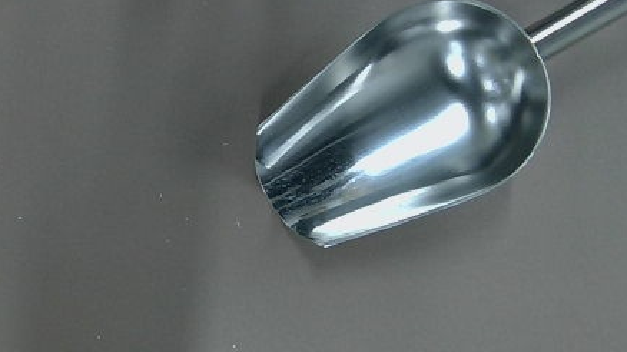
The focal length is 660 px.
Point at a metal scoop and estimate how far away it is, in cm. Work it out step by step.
Pixel: (427, 113)
Edge pixels: (454, 0), (531, 154)
Apparent span = sqrt((531 - 454)^2 + (154 - 0)^2) = 172 px
Physical span ≈ 8.2 cm
Distance = focal length * physical span / apparent span = 660 * 8.2 / 172 = 31.5 cm
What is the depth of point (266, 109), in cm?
35.4
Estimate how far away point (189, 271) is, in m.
0.34
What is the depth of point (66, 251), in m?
0.34
